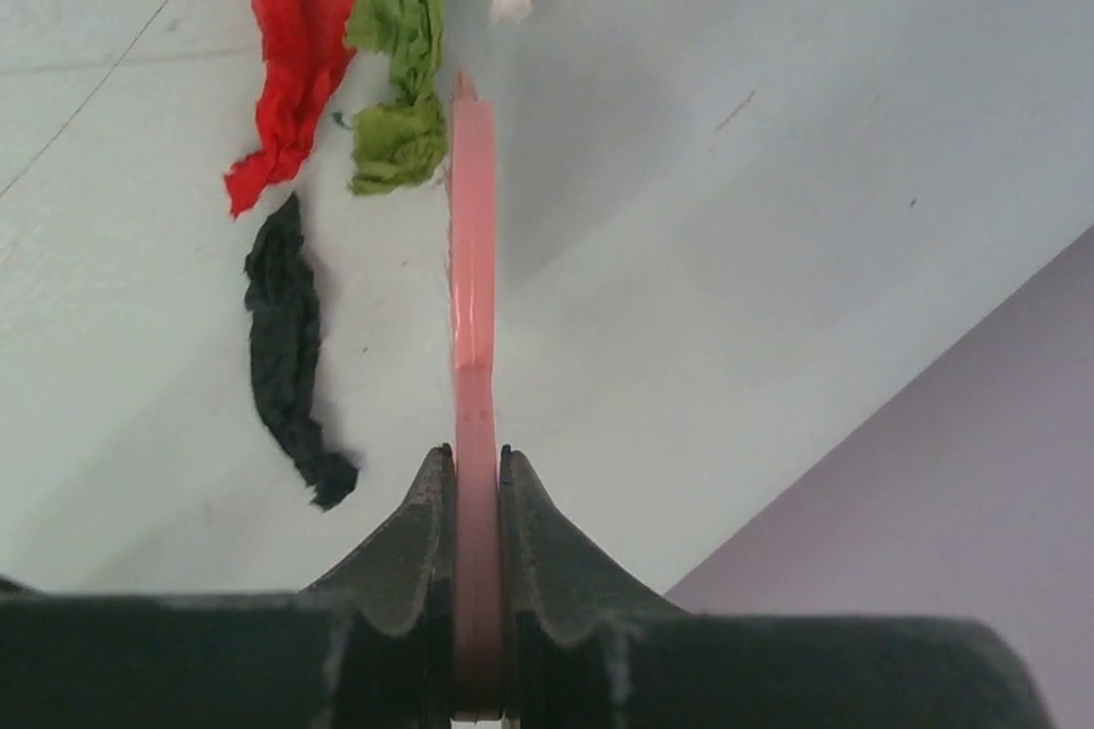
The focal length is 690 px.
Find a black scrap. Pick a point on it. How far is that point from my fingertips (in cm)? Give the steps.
Where the fingertips would meet: at (480, 460), depth ~ 14.9 cm
Black scrap: at (282, 295), depth ~ 27.6 cm
Forward = object depth - fingertip depth = 27.6 - 14.9 = 12.7 cm
Right of the fingertips ~ -8.1 cm
Down from the fingertips ~ -5.2 cm
Distance = sqrt(forward**2 + right**2 + down**2) = sqrt(12.7**2 + (-8.1)**2 + (-5.2)**2) = 15.9 cm
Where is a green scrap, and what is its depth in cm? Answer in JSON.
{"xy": [385, 147], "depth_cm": 26.3}
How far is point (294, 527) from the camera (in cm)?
34.7
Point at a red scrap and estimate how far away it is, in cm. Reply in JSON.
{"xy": [306, 54], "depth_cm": 23.5}
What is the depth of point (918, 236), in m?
0.39
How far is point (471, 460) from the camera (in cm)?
13.0
